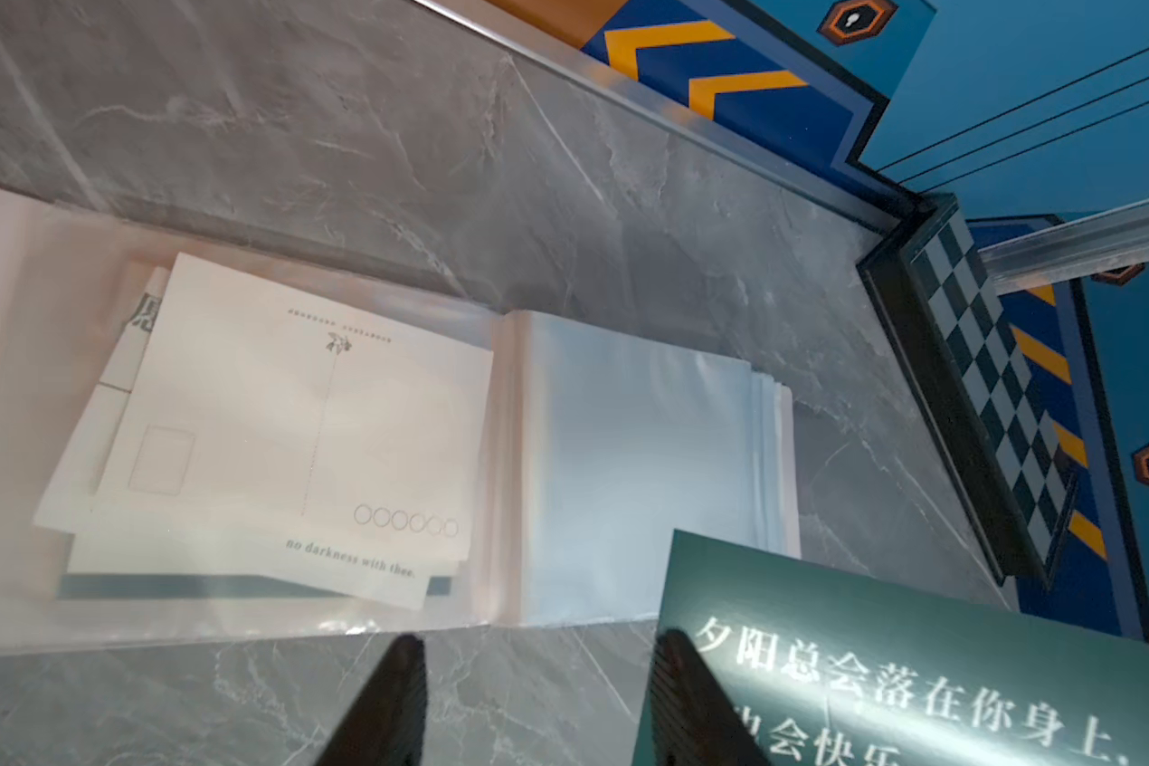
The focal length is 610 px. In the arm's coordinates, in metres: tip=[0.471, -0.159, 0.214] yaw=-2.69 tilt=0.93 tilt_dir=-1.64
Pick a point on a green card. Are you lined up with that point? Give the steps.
Green card: pixel (953, 730)
Going straight down, the gripper lands at: (290, 578)
Error right in the picture ~ 0.141 m
Error up in the picture ~ -0.032 m
Picture right, in the arm's axes = (cos(yaw), sin(yaw)) = (cos(-2.69), sin(-2.69)) = (-0.900, -0.436)
Picture up, in the arm's axes = (-sin(yaw), cos(yaw)) = (0.436, -0.900)
Move = error right * picture right + error up * picture up = 0.141 * (-0.900, -0.436) + (-0.032) * (0.436, -0.900) = (-0.141, -0.033) m
New position = tip + move = (0.471, -0.159) + (-0.141, -0.033) = (0.330, -0.192) m
Length of the move = sqrt((-0.141)**2 + (-0.033)**2) = 0.145 m
Lined up (within 0.02 m)? 0.145 >= 0.02, so no
